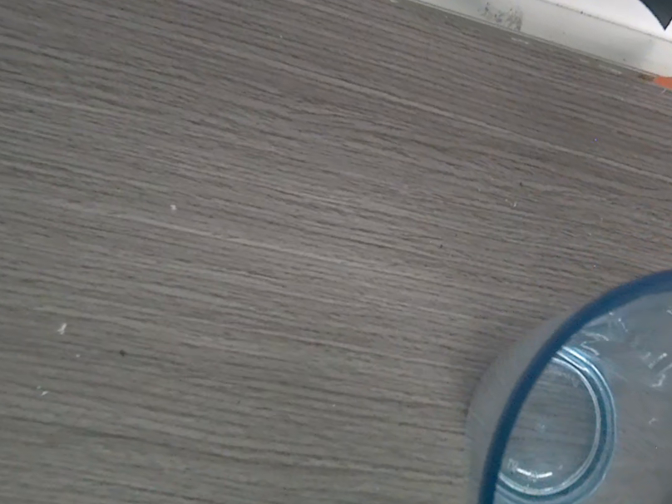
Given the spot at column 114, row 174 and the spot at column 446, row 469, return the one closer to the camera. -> The spot at column 446, row 469
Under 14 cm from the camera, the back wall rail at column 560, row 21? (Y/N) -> N
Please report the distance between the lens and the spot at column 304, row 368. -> Around 23.4 cm
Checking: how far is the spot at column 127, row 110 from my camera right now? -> Around 26.0 cm
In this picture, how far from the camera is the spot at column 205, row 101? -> Around 25.7 cm
